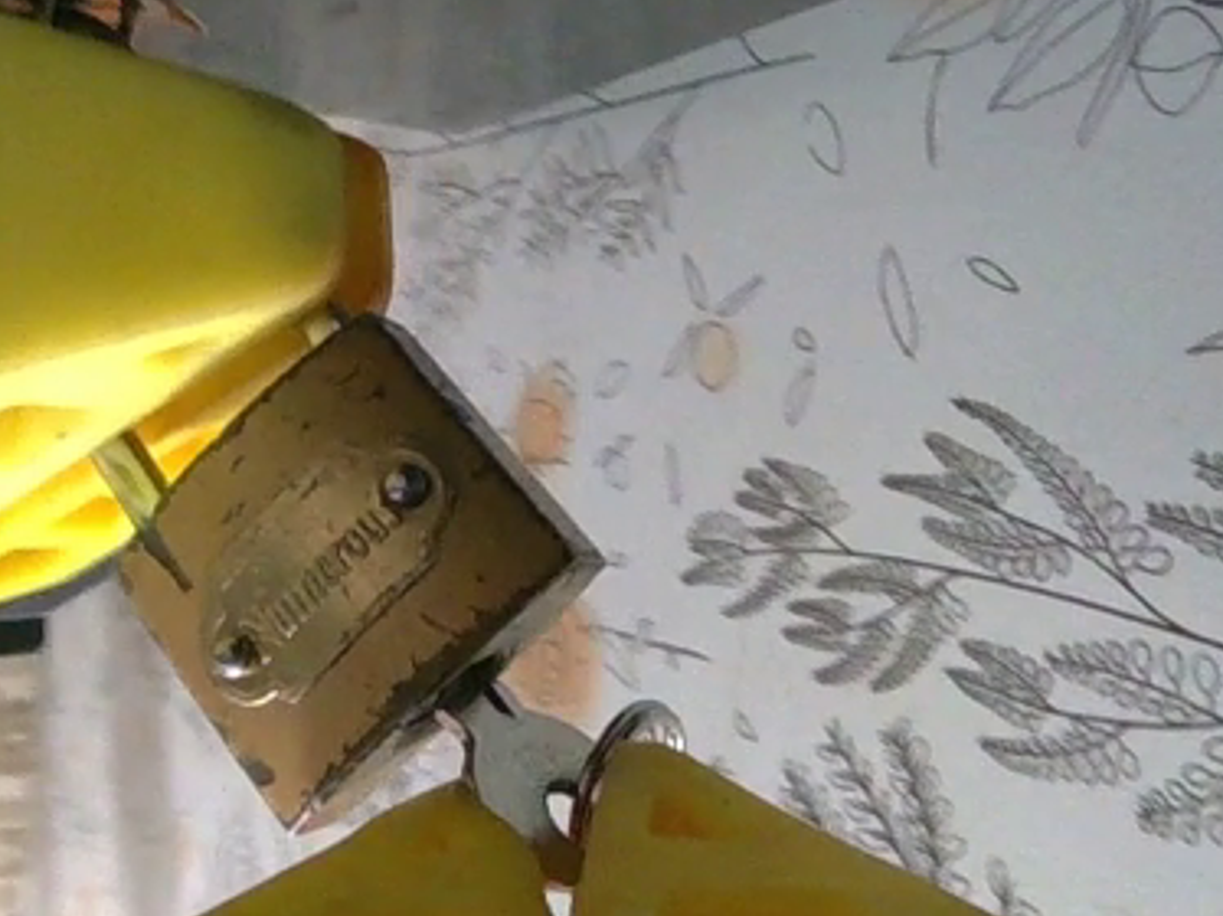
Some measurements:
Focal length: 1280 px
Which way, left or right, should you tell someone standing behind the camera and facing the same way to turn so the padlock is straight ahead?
Left
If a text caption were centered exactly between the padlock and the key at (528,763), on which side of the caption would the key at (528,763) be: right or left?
Right
